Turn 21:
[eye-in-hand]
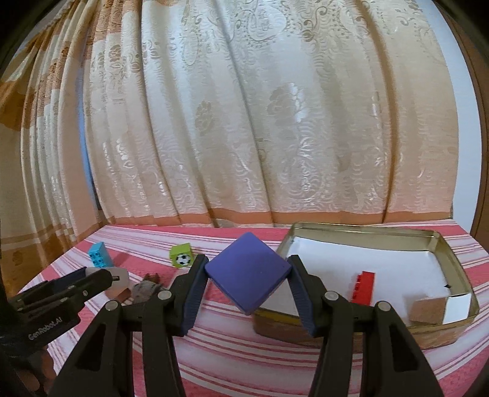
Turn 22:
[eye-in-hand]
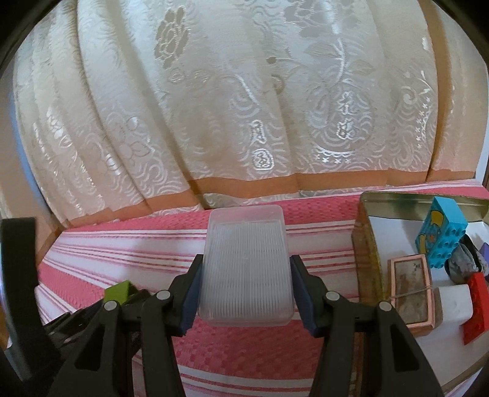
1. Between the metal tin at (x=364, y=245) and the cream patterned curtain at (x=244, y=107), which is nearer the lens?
The metal tin, I think.
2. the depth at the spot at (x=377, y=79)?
Approximately 14 cm.
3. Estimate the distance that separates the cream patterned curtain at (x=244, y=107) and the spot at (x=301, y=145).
I get 9 cm.
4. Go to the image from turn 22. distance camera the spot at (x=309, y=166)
Its depth is about 25 cm.
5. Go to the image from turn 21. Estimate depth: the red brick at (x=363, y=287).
Depth: 17 cm.
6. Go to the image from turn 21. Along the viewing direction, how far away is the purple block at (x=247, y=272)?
Around 10 cm.
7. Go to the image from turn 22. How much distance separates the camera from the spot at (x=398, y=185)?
Estimated at 24 cm.
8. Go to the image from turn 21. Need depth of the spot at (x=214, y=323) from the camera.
It's roughly 20 cm from the lens.
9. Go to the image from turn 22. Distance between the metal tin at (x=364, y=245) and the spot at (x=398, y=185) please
That's roughly 21 cm.
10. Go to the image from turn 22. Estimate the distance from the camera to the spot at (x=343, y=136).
Looks like 21 cm.
